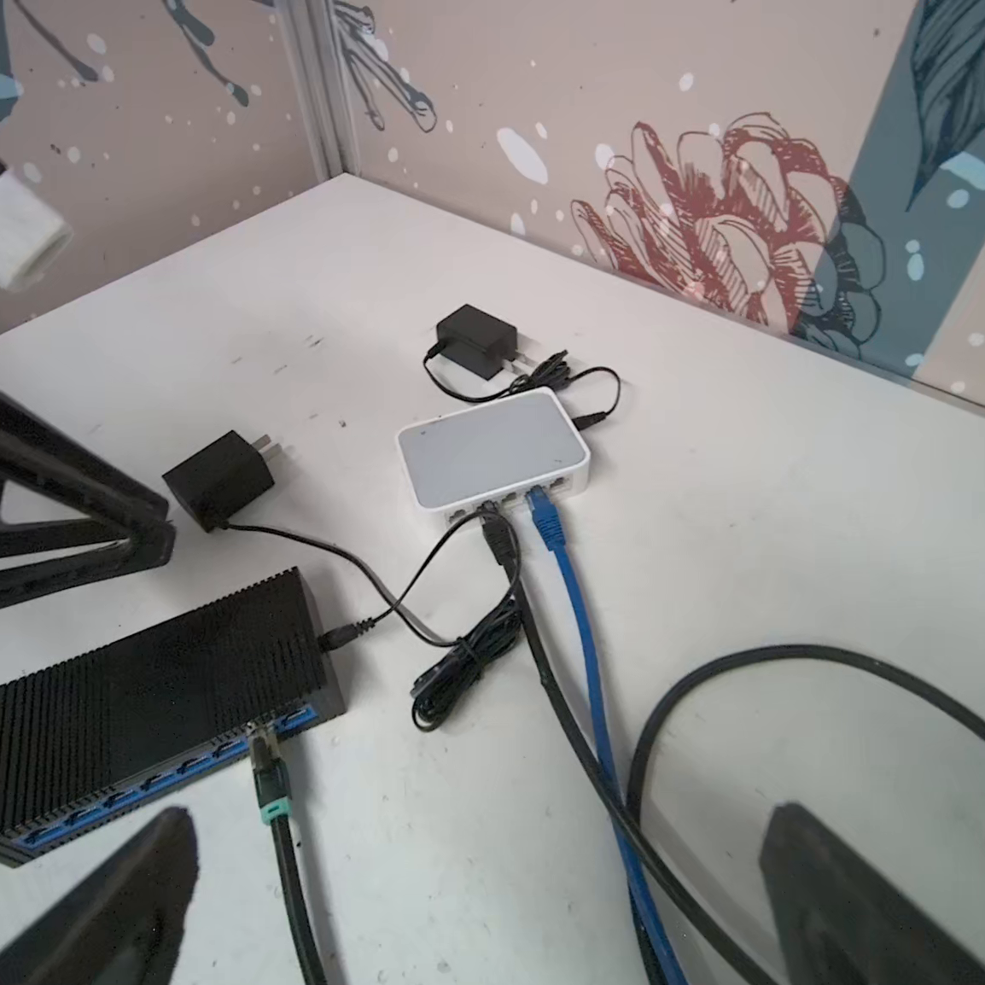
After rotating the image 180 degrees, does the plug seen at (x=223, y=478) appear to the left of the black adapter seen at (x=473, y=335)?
no
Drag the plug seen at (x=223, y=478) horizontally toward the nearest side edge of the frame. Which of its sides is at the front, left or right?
left
